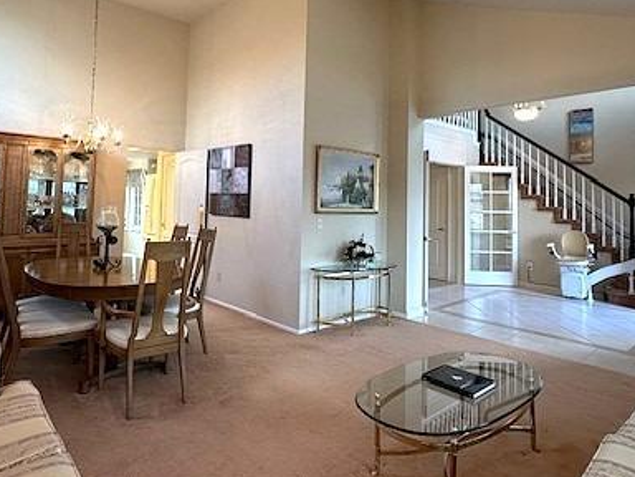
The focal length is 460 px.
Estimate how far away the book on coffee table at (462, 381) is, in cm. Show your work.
Edge pixels: (426, 370), (488, 392)
Real size: about 33.5 cm
Apparent size = sqrt((488 - 426)^2 + (392 - 370)^2) = 66 px
Depth = focal length * real size / apparent size = 460 * 33.5 / 66 = 233.5 cm
